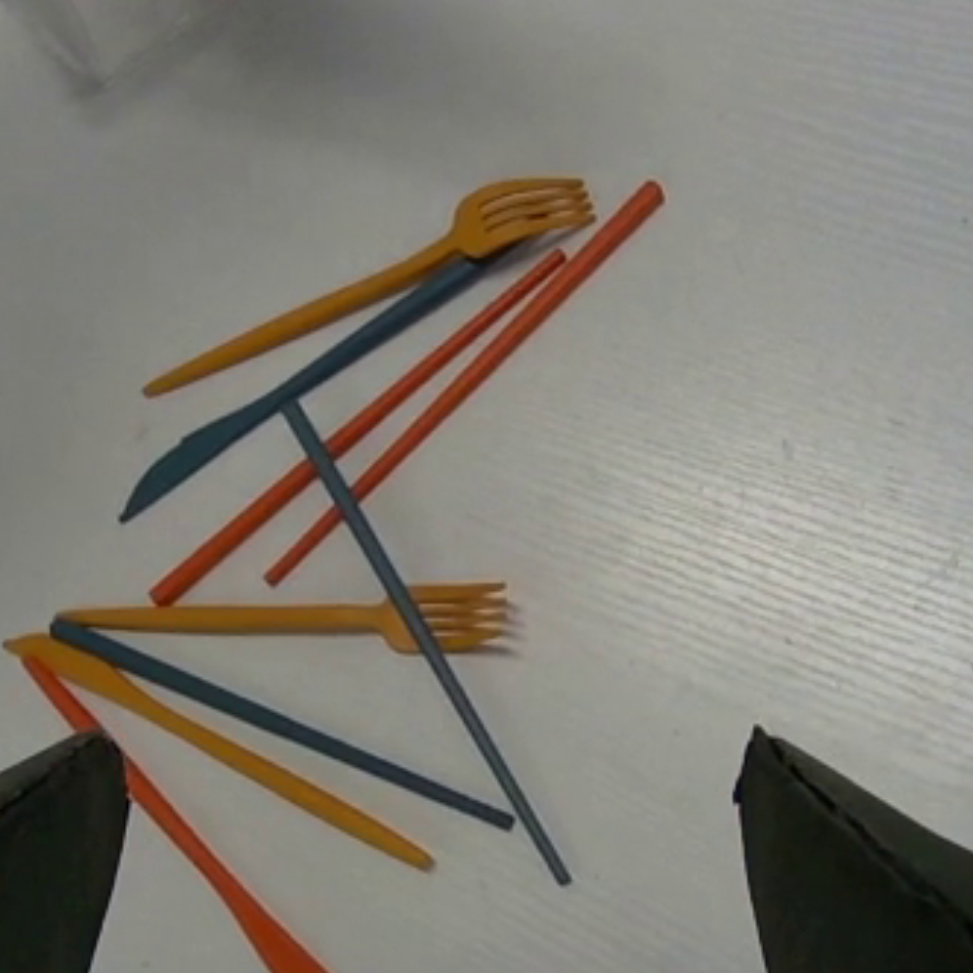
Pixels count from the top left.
Would the hand remain short of the dark blue stick at 291,411 following a 9.5 cm forward move along its axis? Format: JSON
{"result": true}
Right or left: which way to slide the gripper toward the dark blue stick at 291,411? Format: JSON
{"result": "left"}
